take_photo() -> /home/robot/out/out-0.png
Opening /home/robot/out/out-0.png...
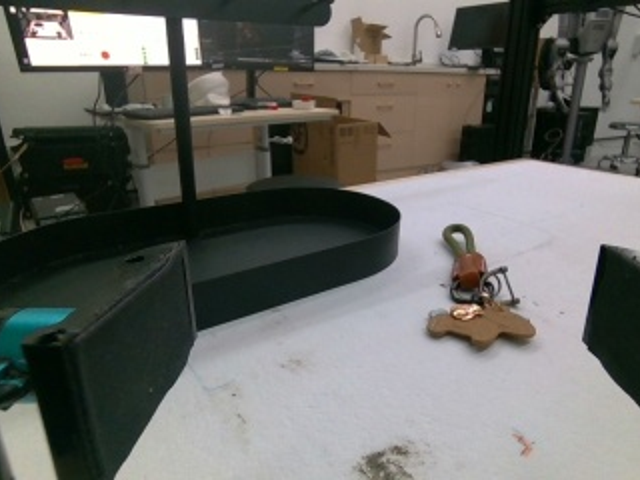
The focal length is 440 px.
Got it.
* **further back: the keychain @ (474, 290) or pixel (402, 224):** pixel (402, 224)
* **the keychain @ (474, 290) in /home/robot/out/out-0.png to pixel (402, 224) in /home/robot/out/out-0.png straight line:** 5.9 inches
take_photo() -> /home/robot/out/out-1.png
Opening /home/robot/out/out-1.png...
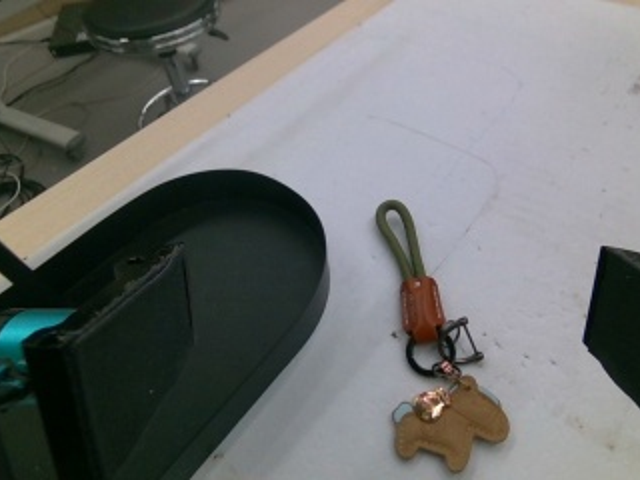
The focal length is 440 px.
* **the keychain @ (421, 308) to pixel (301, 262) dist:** 3.4 inches
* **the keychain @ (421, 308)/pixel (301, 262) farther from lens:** pixel (301, 262)
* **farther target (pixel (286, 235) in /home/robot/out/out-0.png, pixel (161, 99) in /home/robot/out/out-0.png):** pixel (161, 99) in /home/robot/out/out-0.png
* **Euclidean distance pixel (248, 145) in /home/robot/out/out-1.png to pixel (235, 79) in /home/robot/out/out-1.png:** 5.7 inches
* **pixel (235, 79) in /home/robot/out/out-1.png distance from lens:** 18.9 inches
